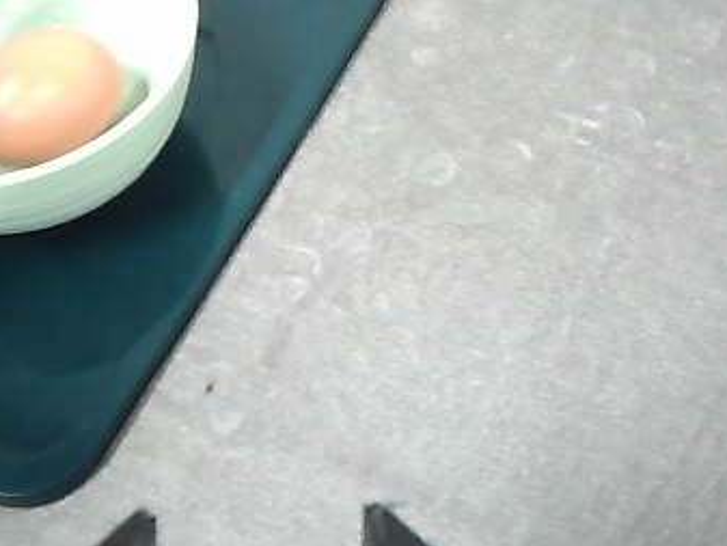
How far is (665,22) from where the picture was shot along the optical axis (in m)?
0.40

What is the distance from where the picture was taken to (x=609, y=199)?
35.1 centimetres

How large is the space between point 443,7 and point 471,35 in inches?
0.74

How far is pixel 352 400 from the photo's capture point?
1.000 ft

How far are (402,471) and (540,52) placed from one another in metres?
0.18

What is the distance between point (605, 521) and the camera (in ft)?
0.94

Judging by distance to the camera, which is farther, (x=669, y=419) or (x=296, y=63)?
(x=296, y=63)

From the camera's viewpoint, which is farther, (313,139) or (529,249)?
(313,139)

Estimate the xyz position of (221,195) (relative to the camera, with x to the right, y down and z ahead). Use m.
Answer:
(-0.050, -0.028, 0.343)

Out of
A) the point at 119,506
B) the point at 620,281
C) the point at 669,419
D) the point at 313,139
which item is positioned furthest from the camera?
the point at 313,139

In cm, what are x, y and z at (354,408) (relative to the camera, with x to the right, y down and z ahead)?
(-0.3, 4.2, 30.4)

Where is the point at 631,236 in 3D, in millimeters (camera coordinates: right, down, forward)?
(89, -12, 343)

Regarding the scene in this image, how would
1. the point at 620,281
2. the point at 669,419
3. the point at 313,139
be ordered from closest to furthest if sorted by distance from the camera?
the point at 669,419 < the point at 620,281 < the point at 313,139

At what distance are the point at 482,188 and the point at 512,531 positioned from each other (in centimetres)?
12.4

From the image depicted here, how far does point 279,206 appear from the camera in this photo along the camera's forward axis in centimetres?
34.5

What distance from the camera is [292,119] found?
358 millimetres

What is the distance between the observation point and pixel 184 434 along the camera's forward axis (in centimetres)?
29.6

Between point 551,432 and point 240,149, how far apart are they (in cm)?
14.7

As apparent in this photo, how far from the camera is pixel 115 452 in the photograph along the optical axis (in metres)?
0.29

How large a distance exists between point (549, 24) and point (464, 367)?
0.16 meters

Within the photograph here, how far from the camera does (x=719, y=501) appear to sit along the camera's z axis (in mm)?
292

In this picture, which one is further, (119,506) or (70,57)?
(70,57)

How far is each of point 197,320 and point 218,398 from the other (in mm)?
30
